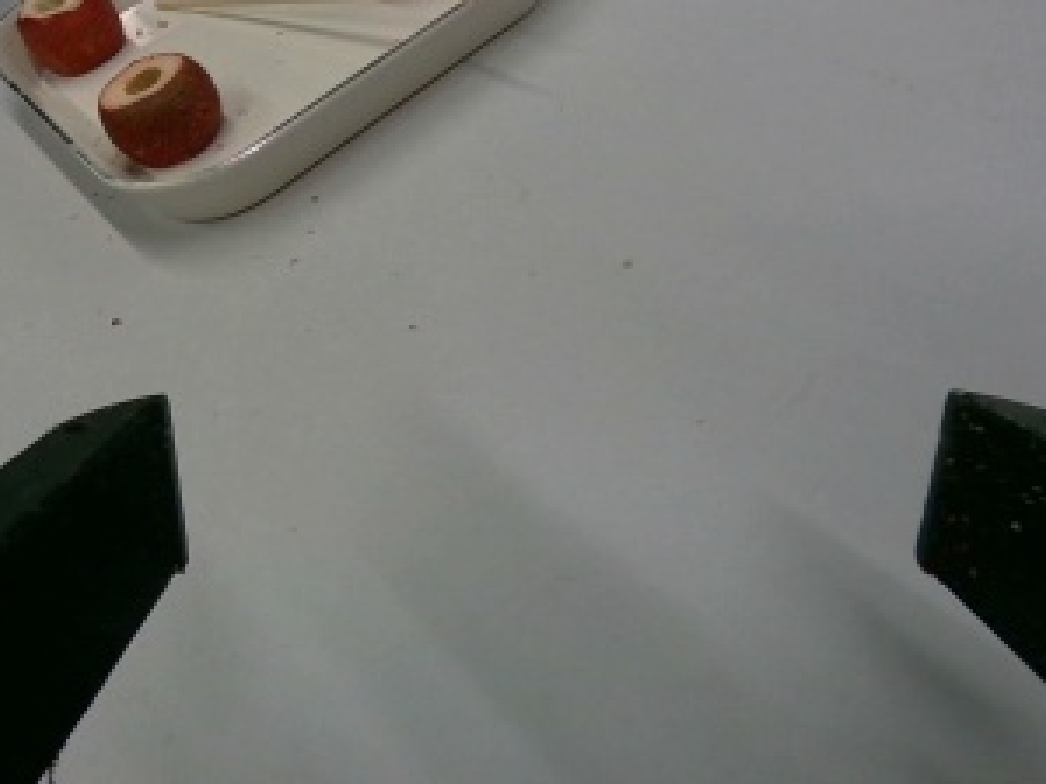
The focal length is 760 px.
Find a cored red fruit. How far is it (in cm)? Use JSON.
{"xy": [68, 22], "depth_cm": 23.9}
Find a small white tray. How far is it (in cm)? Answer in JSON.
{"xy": [323, 64], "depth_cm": 22.3}
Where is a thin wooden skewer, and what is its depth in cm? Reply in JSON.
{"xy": [183, 5], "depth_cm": 26.6}
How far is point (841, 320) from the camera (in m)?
0.139
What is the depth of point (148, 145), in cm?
20.1
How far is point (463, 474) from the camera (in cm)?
13.7
